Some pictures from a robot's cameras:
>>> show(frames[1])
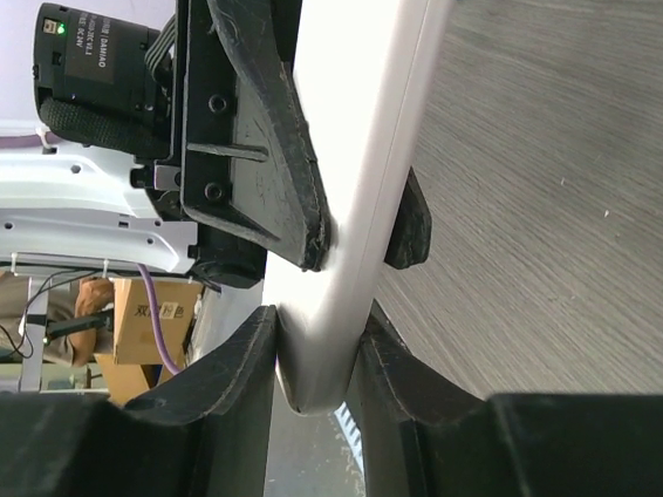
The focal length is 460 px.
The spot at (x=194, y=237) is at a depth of 43 cm.
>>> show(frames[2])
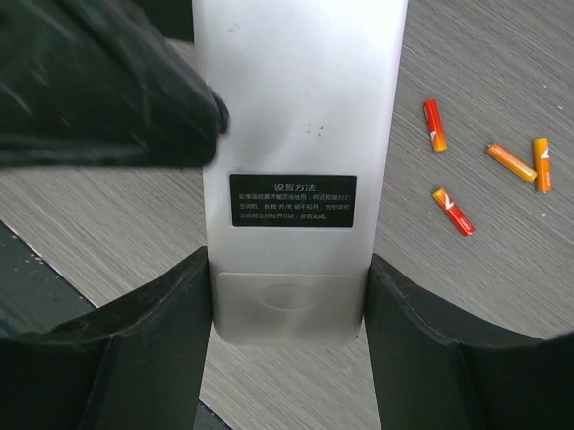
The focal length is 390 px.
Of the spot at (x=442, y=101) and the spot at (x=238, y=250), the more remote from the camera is the spot at (x=442, y=101).
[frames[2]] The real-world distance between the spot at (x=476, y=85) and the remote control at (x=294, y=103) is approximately 28 cm.
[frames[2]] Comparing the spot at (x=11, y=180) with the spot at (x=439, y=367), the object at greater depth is the spot at (x=11, y=180).
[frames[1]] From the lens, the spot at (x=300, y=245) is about 11 cm away.
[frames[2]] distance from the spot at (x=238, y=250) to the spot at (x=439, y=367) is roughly 7 cm
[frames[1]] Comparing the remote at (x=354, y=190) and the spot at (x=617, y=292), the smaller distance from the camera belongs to the remote at (x=354, y=190).
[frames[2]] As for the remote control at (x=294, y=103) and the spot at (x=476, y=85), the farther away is the spot at (x=476, y=85).
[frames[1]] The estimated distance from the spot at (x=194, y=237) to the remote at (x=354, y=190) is 36 cm.
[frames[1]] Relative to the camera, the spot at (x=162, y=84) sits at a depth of 22 cm.
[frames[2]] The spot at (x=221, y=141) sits 11 cm from the camera.
